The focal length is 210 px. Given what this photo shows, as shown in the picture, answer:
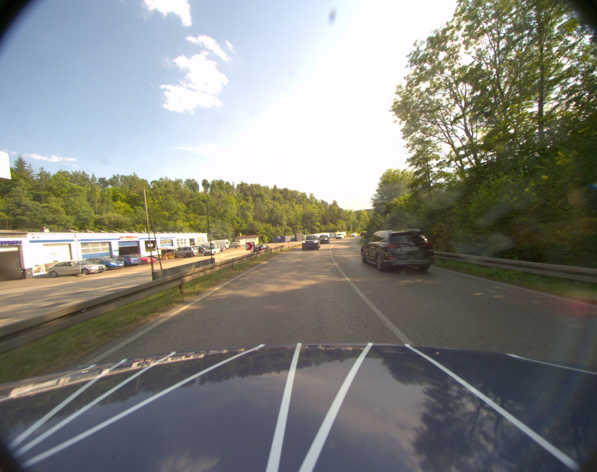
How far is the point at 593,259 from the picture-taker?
19.5 feet

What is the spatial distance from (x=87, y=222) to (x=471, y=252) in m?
82.7

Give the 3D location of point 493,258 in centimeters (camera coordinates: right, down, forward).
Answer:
(804, 82, 867)

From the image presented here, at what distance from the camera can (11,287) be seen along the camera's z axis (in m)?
16.1

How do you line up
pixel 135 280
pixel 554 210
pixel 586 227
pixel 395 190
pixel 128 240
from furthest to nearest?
1. pixel 395 190
2. pixel 128 240
3. pixel 135 280
4. pixel 554 210
5. pixel 586 227

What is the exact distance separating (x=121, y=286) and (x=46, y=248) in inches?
666

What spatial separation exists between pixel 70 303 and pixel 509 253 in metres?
18.0

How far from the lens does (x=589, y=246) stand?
19.5ft

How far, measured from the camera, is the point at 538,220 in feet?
26.3

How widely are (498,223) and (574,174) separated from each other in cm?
230

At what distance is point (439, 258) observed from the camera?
239 inches

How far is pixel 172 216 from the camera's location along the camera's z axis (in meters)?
77.5

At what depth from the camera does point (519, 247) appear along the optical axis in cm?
776

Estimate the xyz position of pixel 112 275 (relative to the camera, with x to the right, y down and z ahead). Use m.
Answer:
(-16.75, 3.33, 18.75)

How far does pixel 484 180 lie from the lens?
1219 cm

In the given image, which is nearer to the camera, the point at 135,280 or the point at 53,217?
the point at 135,280

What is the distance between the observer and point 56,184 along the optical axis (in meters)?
64.2

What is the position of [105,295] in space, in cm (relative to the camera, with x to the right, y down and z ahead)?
(-949, 278, 1023)

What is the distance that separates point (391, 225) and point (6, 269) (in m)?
38.6

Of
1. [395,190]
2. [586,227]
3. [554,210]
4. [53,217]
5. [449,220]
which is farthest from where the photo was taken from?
[53,217]

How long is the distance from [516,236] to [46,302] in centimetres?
2029

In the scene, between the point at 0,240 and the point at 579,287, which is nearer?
the point at 579,287

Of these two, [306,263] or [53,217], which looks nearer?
[306,263]
